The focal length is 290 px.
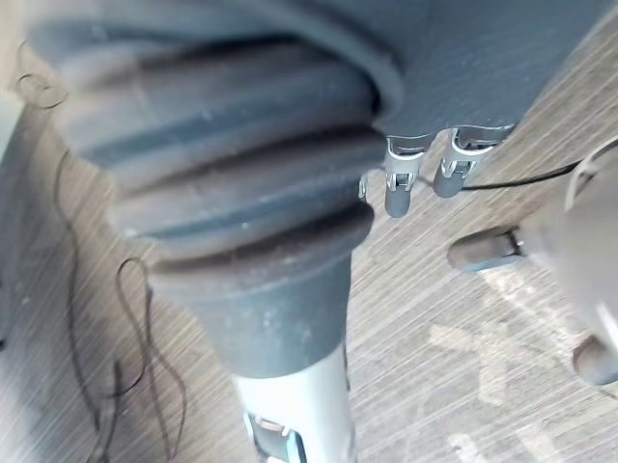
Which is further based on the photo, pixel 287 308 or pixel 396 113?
pixel 396 113

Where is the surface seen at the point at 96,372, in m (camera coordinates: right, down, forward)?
(-0.750, 0.471, 1.055)

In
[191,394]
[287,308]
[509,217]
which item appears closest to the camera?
[287,308]

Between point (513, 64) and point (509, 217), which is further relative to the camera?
point (509, 217)

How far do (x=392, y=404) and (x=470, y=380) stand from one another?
6.56 inches

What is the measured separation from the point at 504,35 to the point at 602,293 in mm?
202

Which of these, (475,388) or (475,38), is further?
(475,388)

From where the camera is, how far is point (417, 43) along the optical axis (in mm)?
56

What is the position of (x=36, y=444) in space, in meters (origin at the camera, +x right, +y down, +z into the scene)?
(-1.174, 0.886, 1.246)

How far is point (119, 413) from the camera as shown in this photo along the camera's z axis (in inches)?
40.26

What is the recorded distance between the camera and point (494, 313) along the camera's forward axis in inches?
21.36

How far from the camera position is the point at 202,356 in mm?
863

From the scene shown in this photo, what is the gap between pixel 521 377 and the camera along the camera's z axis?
1.745ft

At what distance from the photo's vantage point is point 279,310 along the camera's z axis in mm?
61

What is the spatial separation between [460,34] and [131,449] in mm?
1372

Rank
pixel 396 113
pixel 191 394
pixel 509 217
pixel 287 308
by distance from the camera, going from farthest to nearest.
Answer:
pixel 191 394, pixel 509 217, pixel 396 113, pixel 287 308

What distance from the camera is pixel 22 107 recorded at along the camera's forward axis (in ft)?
4.02

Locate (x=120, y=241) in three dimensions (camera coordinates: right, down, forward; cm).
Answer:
(-62.2, -0.6, 99.5)

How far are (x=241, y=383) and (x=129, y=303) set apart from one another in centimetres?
108.7

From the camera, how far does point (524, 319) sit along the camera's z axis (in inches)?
20.69

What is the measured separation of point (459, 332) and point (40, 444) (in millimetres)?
1742

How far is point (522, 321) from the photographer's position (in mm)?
527
